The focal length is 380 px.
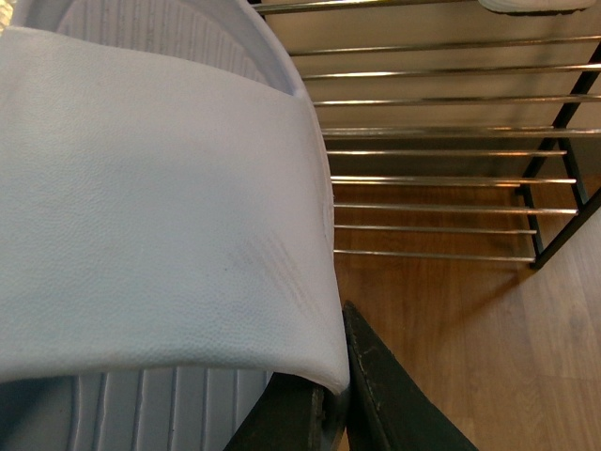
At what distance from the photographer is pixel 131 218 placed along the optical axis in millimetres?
62

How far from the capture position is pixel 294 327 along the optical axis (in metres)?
0.066

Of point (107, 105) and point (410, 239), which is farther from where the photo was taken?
point (410, 239)

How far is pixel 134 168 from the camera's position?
0.066 metres

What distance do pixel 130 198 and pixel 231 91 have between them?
36 millimetres

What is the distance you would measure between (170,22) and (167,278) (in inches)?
3.38

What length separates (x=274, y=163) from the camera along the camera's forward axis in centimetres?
8.0

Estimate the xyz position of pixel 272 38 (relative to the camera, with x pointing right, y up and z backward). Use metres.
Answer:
(-0.008, 0.057, -0.111)

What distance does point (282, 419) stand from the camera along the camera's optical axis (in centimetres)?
5.9

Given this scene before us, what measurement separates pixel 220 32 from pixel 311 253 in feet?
0.253

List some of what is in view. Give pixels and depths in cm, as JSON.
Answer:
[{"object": "pale blue moulded slide sandal", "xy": [161, 188], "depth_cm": 6.6}]

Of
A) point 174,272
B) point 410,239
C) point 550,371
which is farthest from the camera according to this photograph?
point 410,239

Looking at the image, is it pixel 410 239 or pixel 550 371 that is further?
pixel 410 239

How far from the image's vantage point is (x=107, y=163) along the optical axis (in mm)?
66

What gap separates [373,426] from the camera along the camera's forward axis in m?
0.061

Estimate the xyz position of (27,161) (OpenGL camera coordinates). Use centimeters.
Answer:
(-4.7, 1.2, -6.3)

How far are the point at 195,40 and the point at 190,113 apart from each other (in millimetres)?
48

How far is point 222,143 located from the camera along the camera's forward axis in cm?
7.5
